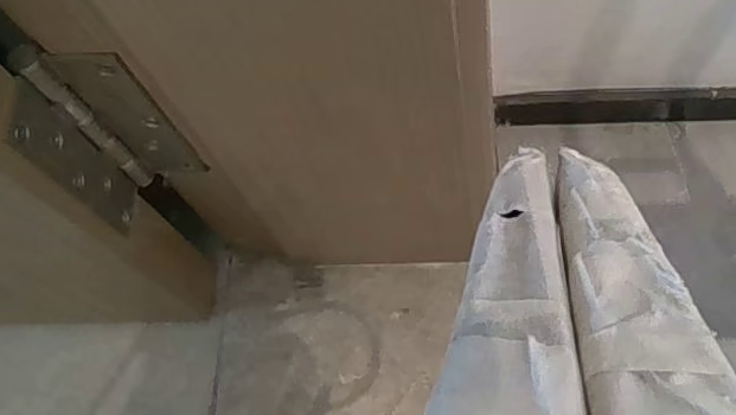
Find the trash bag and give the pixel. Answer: The camera can't see the trash bag from here.
Is there a metal hinge in view? Reply YES or NO. Answer: YES
Tell me how far into the scene the point at (127, 376) sits, measured from the camera. (in inches) Answer: It's roughly 29 inches from the lens.
